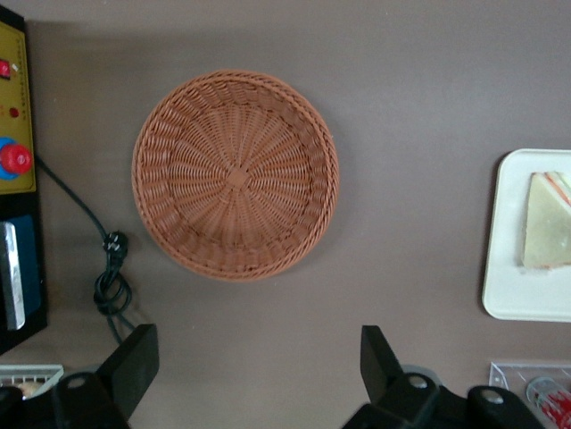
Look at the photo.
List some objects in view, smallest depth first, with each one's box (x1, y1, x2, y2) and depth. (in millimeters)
- black yellow control box: [0, 6, 47, 354]; 503 mm
- round wicker basket: [132, 70, 339, 282]; 528 mm
- wrapped sandwich: [522, 172, 571, 269]; 530 mm
- white rectangular tray: [483, 149, 571, 322]; 543 mm
- red labeled plastic bottle: [526, 377, 571, 429]; 544 mm
- black power cable: [35, 156, 135, 344]; 572 mm
- white plastic basket: [0, 365, 64, 399]; 579 mm

